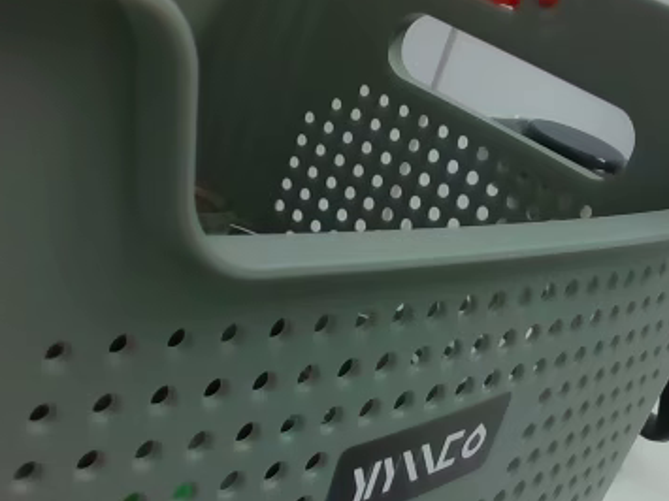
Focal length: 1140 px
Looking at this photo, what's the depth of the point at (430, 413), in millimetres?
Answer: 234 millimetres or so.
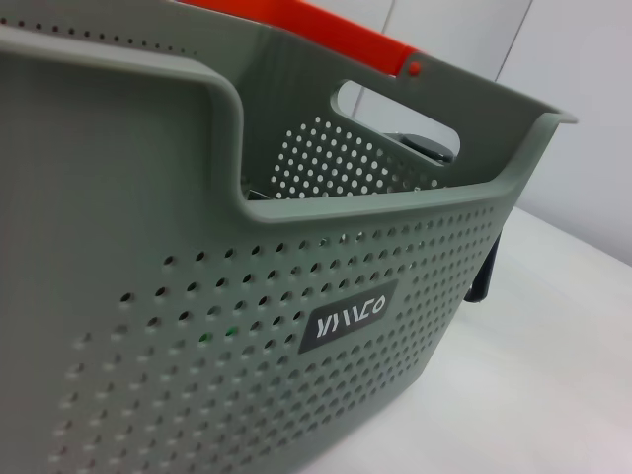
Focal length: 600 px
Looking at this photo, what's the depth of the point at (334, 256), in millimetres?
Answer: 212 millimetres or so.
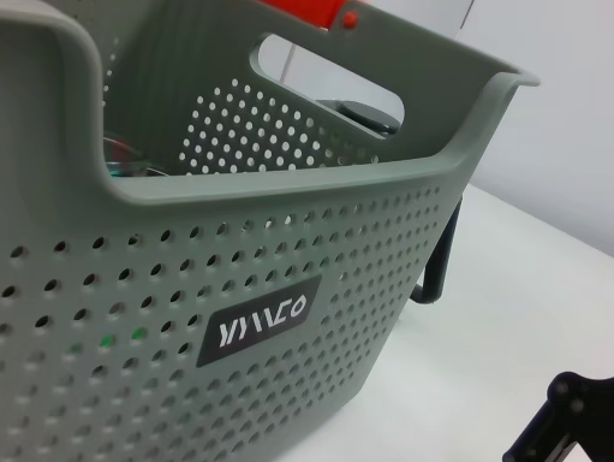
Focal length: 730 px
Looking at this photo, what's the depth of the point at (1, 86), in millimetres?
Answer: 130 millimetres or so.
